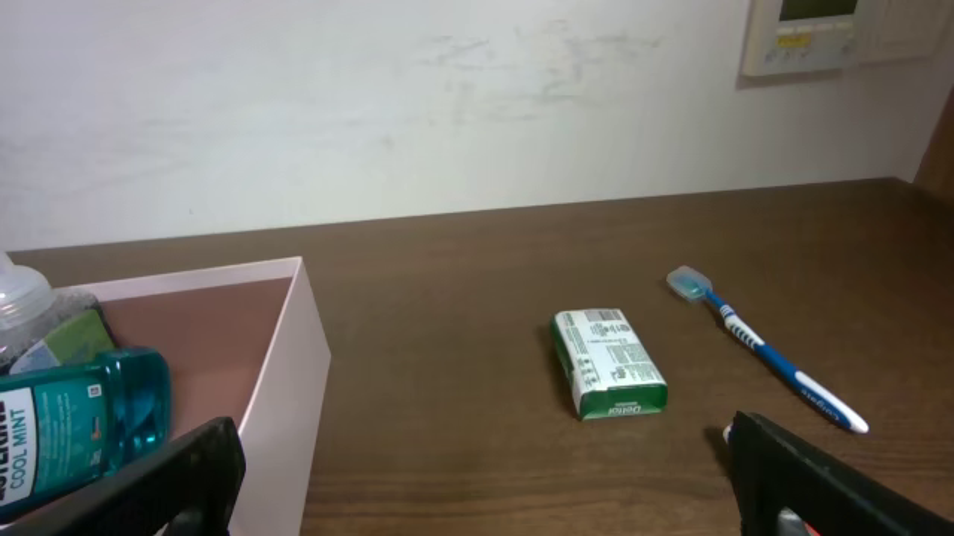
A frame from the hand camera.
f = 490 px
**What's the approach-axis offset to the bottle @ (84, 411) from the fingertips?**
13.5 cm

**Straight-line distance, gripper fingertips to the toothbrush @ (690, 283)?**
37.9 cm

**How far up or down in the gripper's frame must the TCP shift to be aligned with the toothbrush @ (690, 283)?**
down by 11.8 cm

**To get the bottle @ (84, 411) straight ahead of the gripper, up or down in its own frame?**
down

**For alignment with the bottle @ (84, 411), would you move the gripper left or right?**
left

